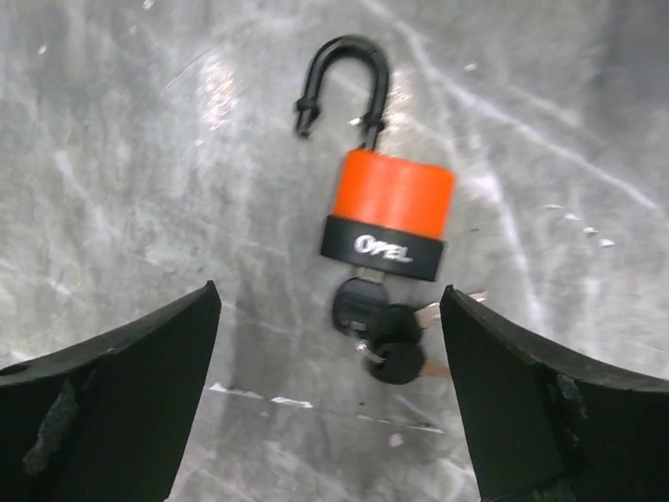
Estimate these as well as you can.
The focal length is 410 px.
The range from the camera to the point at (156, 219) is 16.8cm.
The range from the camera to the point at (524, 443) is 8.2cm.
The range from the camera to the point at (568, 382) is 6.8cm.
